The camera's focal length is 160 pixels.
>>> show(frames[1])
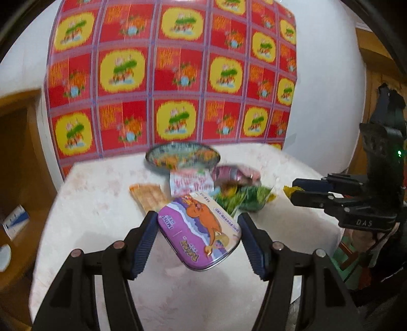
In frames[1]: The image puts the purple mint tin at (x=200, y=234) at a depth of 10 centimetres.
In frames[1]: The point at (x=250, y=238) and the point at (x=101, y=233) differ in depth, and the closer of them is the point at (x=250, y=238).
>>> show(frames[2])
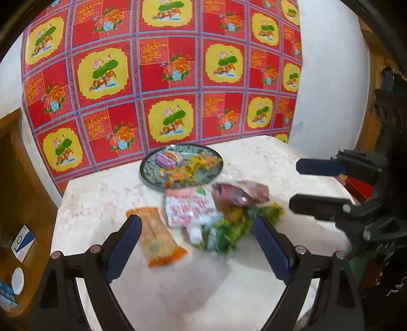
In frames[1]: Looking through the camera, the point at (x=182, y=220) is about 11 centimetres away.
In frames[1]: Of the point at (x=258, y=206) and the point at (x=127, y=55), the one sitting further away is the point at (x=127, y=55).
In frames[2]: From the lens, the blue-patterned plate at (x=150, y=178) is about 29 centimetres away.
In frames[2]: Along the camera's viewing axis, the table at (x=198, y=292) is 14 centimetres out.
